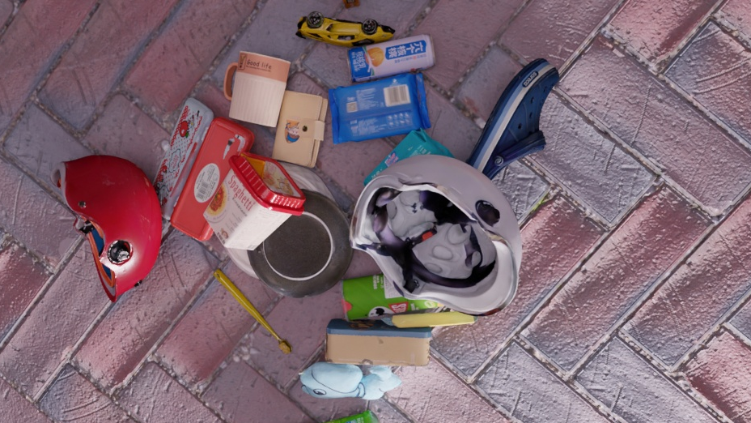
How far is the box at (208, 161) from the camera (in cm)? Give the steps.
Opposite edges: (222, 117), (173, 227)
Physical span ≈ 19.7 cm
Apparent span = √((222 − 173)² + (227 − 117)²) = 120 px
Focal length ≈ 740 px
Depth = focal length × physical span ÷ apparent span = 740 × 19.7 ÷ 120 = 121.5 cm
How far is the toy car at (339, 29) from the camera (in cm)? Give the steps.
Opposite edges: (297, 23), (392, 37)
Physical span ≈ 15.1 cm
Apparent span = √((392 − 297)² + (37 − 23)²) = 96 px
Depth = focal length × physical span ÷ apparent span = 740 × 15.1 ÷ 96 = 116.4 cm
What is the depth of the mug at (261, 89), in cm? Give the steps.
Opposite edges: (263, 54), (248, 123)
Physical span ≈ 11.3 cm
Apparent span = √((263 − 248)² + (123 − 54)²) = 71 px
Depth = focal length × physical span ÷ apparent span = 740 × 11.3 ÷ 71 = 117.8 cm
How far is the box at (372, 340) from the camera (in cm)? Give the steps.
Opposite edges: (325, 341), (429, 345)
Physical span ≈ 16.9 cm
Apparent span = √((429 − 325)² + (345 − 341)²) = 104 px
Depth = focal length × physical span ÷ apparent span = 740 × 16.9 ÷ 104 = 120.2 cm
